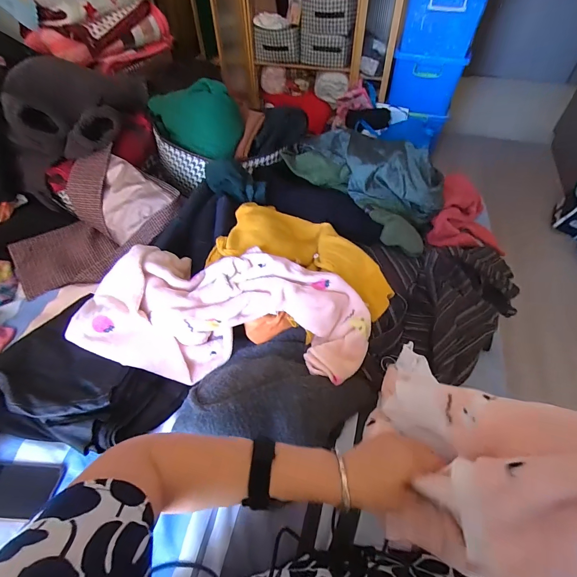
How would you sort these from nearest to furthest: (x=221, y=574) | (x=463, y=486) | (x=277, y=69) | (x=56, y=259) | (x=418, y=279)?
1. (x=463, y=486)
2. (x=221, y=574)
3. (x=418, y=279)
4. (x=56, y=259)
5. (x=277, y=69)

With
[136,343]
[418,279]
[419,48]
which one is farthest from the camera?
[419,48]

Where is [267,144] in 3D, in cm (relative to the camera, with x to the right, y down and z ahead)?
(-5.5, -37.8, 85.0)

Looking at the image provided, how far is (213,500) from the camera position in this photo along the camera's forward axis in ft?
1.137

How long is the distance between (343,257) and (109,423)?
49.3 centimetres

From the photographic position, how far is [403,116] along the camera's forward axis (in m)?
1.760

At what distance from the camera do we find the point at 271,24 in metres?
1.790

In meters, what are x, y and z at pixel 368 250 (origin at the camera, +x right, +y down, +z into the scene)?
(0.183, -0.087, 0.735)

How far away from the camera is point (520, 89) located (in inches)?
85.37

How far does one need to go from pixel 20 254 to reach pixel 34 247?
1.35 inches

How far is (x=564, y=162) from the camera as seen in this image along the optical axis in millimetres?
1767

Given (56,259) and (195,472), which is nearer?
(195,472)

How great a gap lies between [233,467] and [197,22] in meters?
2.463

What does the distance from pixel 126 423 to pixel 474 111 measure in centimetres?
280.6

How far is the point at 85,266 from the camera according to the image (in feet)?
2.550

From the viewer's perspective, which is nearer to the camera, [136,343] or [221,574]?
[221,574]

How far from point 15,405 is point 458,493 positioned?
61.7 cm

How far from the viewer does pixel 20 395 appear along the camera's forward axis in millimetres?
510

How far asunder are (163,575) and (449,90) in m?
2.138

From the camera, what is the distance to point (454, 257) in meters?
0.698

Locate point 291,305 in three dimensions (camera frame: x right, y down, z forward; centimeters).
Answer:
(0.5, 3.1, 58.7)

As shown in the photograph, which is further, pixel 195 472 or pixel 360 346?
pixel 360 346

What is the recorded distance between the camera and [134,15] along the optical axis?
124.9 centimetres
